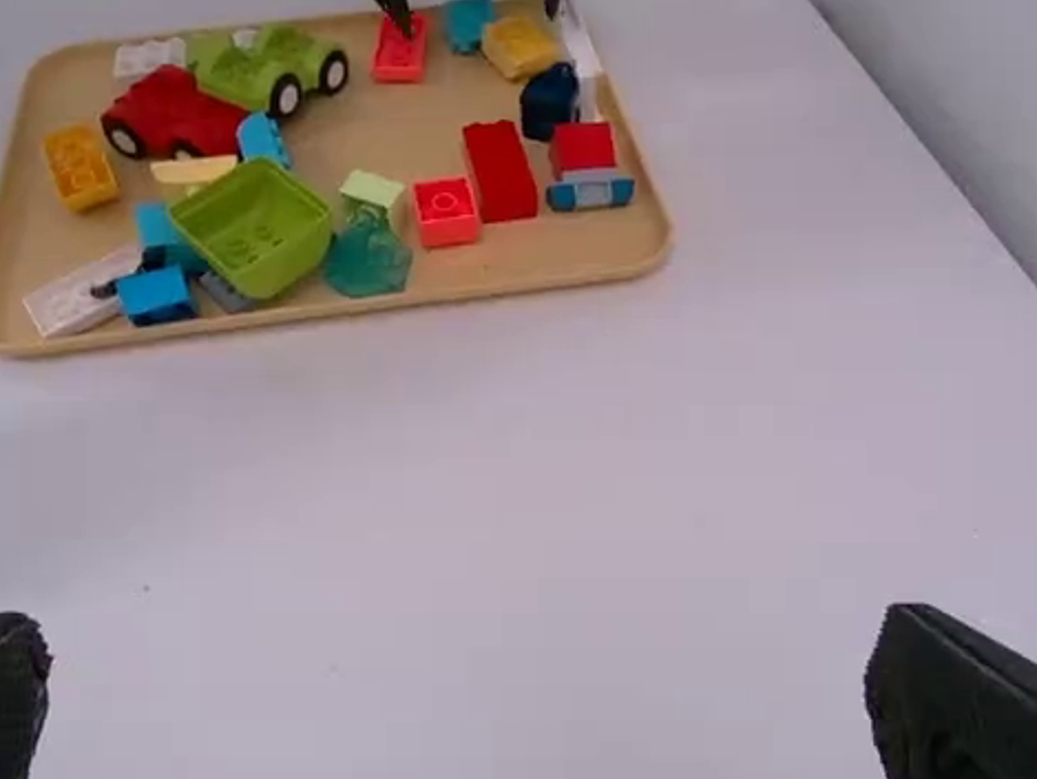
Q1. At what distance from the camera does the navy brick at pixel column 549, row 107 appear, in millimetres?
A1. The camera is 515 millimetres from the navy brick at pixel column 549, row 107.

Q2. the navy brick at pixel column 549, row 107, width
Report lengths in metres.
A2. Around 0.034 metres, I'd say.

